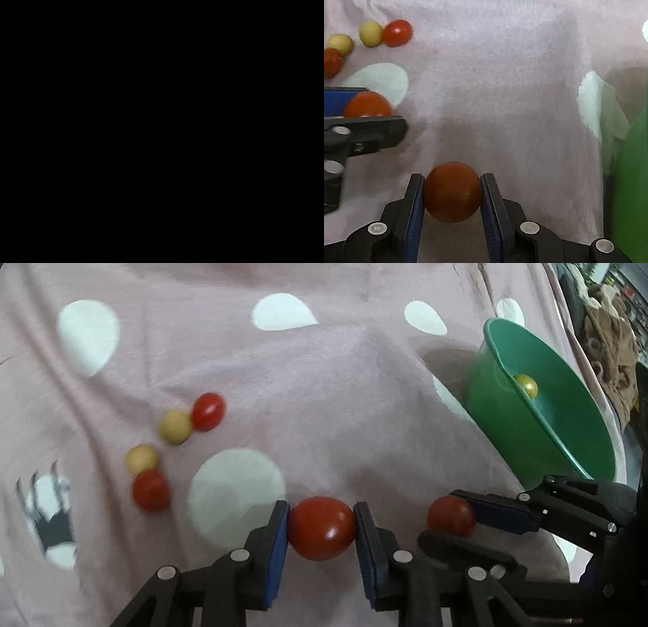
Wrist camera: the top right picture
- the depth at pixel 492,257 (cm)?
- Close to 8.1 cm.
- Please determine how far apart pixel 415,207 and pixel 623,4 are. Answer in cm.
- Roughly 30.2 cm in a straight line.
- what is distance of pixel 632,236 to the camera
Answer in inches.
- Maybe 3.4 in.
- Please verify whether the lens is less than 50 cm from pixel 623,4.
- Yes
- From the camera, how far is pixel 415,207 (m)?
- Pixel 415,207 sits about 0.093 m away.
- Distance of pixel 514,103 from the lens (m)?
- 0.175 m.
